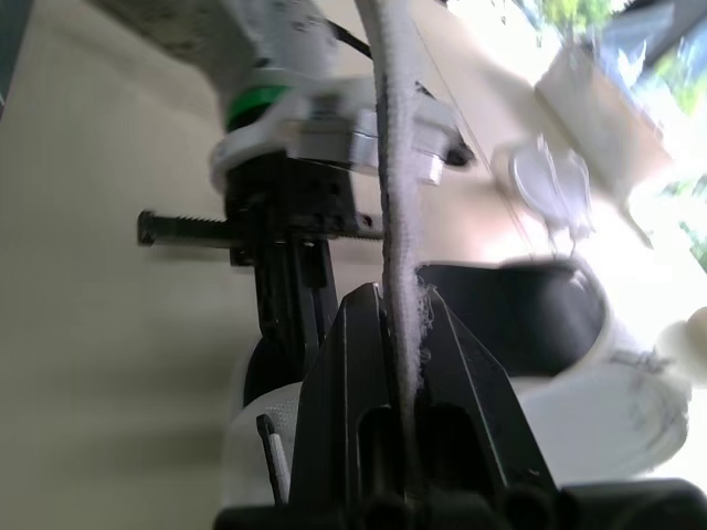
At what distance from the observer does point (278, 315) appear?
168 mm

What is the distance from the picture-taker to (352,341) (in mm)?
72

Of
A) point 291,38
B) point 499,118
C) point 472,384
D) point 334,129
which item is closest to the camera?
point 472,384

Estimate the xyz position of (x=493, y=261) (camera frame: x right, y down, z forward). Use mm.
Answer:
(112, -5, 348)

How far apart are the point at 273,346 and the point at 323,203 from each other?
6.5 cm

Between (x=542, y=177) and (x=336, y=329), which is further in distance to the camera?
(x=542, y=177)

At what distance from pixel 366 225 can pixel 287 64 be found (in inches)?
2.81

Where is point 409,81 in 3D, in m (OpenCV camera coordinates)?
(0.010, -0.035, 0.080)

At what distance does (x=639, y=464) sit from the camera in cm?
18.7

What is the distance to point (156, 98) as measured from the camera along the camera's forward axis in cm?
25.7

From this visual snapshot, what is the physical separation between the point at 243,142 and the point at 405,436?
0.394 ft

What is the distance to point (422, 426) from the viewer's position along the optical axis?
2.53 inches

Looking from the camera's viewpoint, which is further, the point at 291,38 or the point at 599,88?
the point at 599,88

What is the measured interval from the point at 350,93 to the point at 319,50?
0.231 feet

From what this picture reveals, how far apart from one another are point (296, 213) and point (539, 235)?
1.059ft

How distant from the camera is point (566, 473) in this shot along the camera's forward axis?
0.613 feet

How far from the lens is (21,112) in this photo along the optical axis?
0.681ft

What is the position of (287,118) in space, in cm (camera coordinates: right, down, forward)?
(-2.0, -4.5, 12.8)

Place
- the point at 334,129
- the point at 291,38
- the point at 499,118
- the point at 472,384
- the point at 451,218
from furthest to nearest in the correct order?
1. the point at 499,118
2. the point at 451,218
3. the point at 291,38
4. the point at 334,129
5. the point at 472,384

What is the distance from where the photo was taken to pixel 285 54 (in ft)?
0.55

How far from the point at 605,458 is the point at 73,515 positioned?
0.22 m

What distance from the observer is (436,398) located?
0.06m

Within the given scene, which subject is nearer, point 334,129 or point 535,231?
point 334,129
